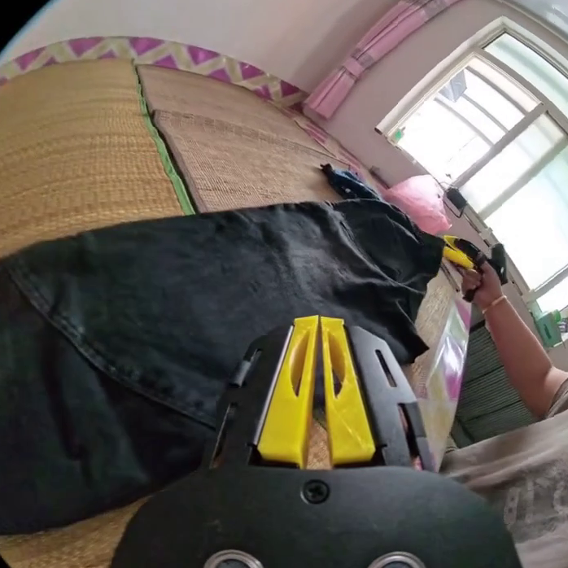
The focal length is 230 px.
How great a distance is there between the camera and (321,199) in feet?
2.333

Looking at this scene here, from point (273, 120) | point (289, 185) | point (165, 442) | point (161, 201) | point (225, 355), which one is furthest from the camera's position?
point (273, 120)

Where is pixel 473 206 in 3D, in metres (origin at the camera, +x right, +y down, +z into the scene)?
(1.685, -0.794, 1.607)

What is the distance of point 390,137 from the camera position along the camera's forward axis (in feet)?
6.163

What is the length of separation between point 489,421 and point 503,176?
2.415m

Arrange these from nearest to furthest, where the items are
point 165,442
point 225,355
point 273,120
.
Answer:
point 165,442, point 225,355, point 273,120

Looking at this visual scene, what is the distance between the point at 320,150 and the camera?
128.7 cm

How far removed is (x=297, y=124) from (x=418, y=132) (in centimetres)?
122.0

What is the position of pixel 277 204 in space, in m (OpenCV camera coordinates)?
(-0.016, -0.174, 0.497)

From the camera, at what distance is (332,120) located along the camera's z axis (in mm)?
2138

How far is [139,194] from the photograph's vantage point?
321mm

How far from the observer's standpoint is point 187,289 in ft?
0.862

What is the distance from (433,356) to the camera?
0.502 meters

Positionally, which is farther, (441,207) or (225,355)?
(441,207)

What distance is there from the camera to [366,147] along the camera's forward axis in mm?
2008

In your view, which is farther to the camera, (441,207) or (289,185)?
(441,207)

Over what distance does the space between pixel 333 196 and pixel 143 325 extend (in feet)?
2.483

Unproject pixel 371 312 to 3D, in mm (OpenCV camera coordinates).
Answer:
(161, 50, 403)

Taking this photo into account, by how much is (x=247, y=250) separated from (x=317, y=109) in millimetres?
2494

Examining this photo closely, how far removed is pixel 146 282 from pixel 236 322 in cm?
11.5

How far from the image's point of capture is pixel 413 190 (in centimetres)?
130.1

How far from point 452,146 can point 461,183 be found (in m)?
0.390

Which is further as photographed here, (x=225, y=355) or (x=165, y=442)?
(x=225, y=355)
